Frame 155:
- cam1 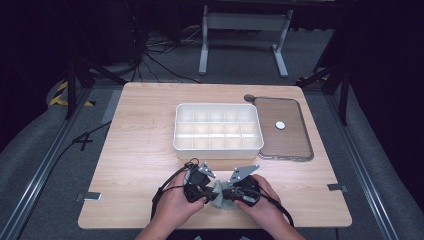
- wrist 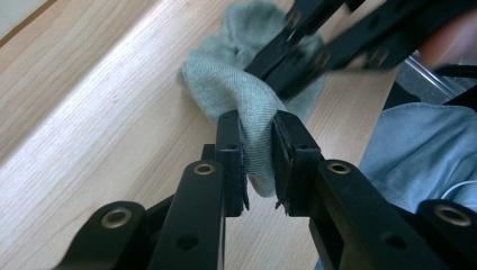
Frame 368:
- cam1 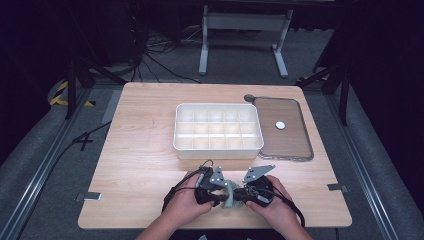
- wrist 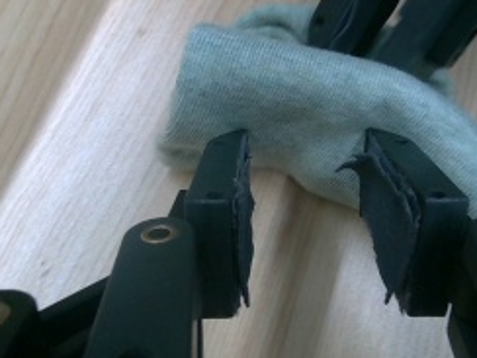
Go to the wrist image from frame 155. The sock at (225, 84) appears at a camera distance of 3.4 in.
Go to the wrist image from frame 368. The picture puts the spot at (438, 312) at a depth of 3.1 in.
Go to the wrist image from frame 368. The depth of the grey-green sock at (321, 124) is 3.6 in.
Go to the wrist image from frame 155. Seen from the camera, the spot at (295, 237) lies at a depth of 5.9 in.
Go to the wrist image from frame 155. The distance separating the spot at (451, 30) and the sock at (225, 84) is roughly 3.3 in.
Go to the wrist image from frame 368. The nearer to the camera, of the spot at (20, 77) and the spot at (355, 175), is the spot at (355, 175).
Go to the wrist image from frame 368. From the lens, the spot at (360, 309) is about 4.7 in away.
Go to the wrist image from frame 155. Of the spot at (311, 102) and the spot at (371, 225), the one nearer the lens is the spot at (371, 225).
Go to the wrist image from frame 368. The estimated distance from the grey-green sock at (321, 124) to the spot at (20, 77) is 4.2 in.
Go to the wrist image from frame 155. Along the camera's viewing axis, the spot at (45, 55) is 5.4 in out.
